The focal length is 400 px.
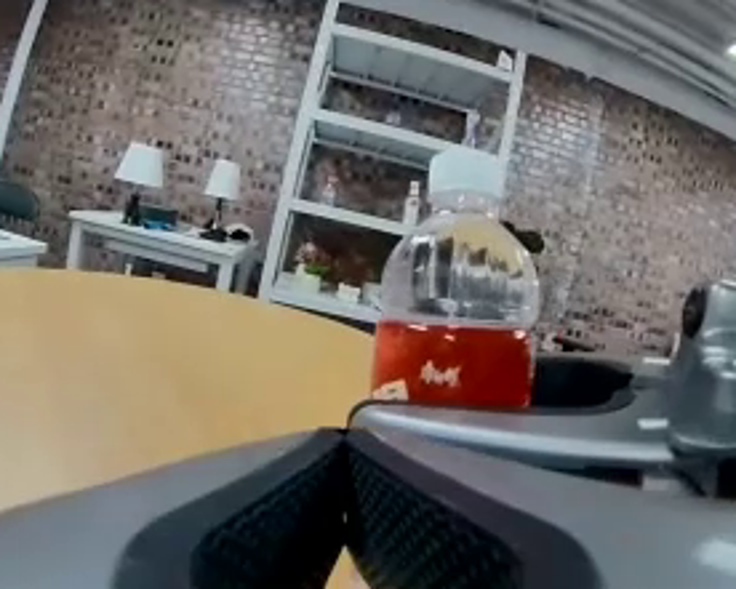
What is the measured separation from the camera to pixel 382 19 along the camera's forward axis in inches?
85.67

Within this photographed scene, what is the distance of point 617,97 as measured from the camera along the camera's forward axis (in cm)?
238.4

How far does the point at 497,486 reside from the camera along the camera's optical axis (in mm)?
85

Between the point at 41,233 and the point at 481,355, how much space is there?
300.3cm

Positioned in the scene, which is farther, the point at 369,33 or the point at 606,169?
the point at 606,169

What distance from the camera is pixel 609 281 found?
102.03 inches

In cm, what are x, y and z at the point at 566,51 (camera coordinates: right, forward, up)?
(137.9, 227.5, 158.7)

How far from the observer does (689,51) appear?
79.80 inches

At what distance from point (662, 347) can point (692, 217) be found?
1000mm

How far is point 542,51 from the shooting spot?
2263 mm

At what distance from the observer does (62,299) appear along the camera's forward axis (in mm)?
605

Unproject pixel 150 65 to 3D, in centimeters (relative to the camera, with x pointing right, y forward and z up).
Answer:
(-137.5, 206.2, 142.9)

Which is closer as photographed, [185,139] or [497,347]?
[497,347]

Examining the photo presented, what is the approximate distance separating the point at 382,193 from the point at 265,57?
1130mm

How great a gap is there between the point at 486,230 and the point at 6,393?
1.490 ft

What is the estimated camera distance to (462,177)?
0.492ft

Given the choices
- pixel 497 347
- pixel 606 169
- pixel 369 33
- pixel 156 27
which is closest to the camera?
pixel 497 347

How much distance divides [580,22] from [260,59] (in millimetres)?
2024

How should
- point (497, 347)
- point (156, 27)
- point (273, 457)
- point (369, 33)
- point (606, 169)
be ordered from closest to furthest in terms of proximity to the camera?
1. point (273, 457)
2. point (497, 347)
3. point (369, 33)
4. point (156, 27)
5. point (606, 169)

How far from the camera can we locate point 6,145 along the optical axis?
79.12 inches

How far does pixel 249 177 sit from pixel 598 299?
96.16 inches

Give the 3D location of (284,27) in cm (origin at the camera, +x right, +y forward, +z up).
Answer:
(-51.0, 212.4, 165.6)

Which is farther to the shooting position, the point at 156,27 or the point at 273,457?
the point at 156,27
